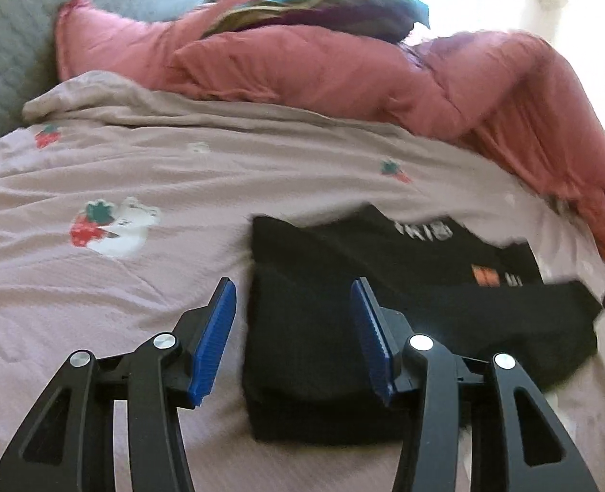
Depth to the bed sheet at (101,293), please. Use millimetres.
Approximately 197mm.
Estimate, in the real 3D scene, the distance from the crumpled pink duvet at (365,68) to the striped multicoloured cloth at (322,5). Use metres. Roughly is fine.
Approximately 0.18m.
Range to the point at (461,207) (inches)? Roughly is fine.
Approximately 17in.
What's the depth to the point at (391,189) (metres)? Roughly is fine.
Approximately 0.41m.
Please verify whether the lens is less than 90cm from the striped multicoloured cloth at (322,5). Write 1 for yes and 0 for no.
1
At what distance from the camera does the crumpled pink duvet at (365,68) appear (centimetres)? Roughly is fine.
Approximately 47cm.
